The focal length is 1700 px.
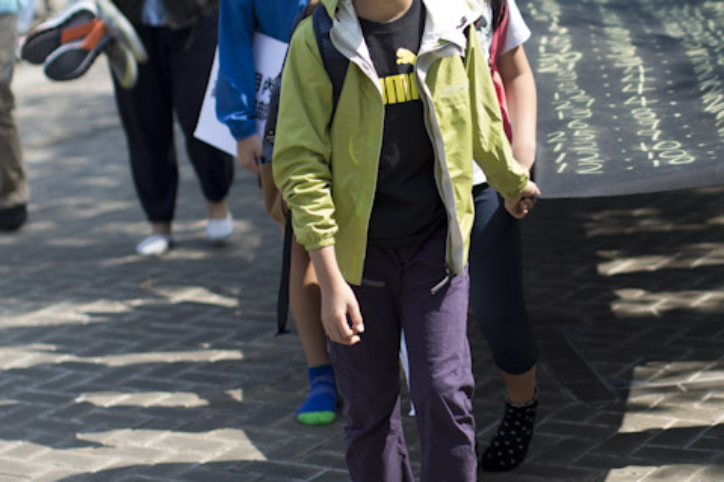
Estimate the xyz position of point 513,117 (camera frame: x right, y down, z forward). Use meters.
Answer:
(0.42, -0.35, 4.77)

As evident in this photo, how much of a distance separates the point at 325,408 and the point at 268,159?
966mm

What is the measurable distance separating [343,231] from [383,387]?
16.8 inches

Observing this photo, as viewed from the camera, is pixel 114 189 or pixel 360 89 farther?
pixel 114 189

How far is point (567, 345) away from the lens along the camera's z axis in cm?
644

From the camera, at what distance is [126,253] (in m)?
8.42

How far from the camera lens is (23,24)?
14696 millimetres

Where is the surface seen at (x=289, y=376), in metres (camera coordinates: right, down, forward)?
(-0.27, 0.51, 6.47)

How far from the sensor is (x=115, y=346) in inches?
275

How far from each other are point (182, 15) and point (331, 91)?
3726mm

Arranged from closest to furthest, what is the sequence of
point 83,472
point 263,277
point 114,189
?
point 83,472 → point 263,277 → point 114,189

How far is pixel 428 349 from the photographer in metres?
4.30

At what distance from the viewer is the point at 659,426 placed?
5.53m

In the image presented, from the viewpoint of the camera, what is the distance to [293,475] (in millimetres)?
5480

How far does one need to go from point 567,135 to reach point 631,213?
2.76 metres

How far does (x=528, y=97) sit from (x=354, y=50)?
2.64ft

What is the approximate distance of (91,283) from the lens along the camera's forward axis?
7937 millimetres

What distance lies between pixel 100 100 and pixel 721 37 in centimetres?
671

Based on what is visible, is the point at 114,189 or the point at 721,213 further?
the point at 114,189

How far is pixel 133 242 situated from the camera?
28.2ft

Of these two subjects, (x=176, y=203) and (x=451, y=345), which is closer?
(x=451, y=345)

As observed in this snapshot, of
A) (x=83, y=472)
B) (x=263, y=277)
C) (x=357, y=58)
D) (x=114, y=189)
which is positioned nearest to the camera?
(x=357, y=58)

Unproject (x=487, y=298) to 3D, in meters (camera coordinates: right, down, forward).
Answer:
(0.37, 0.17, 5.01)
